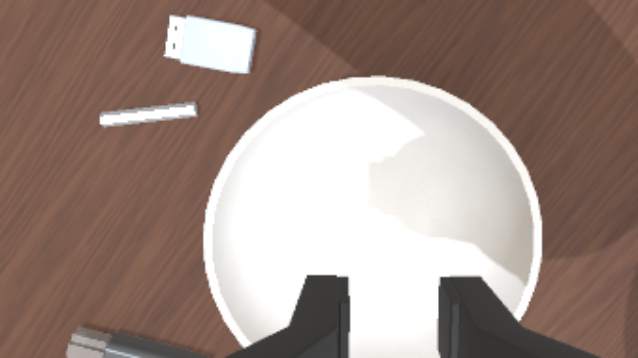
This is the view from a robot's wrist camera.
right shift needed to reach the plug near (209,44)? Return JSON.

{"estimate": false}

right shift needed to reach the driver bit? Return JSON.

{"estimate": false}

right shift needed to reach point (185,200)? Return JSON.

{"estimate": false}

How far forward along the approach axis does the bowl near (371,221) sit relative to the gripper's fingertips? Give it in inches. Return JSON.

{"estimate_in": 4.2}

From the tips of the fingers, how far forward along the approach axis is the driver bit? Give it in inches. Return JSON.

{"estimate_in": 4.1}

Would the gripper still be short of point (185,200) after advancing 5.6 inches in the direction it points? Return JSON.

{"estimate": false}

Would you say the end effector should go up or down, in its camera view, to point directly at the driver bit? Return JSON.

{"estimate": "up"}

